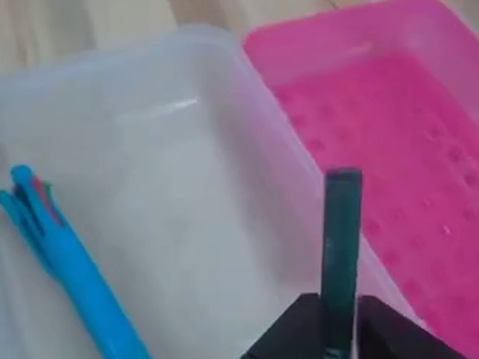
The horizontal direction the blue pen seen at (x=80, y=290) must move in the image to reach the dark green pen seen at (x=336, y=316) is right.
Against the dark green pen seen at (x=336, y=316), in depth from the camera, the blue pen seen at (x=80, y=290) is farther.
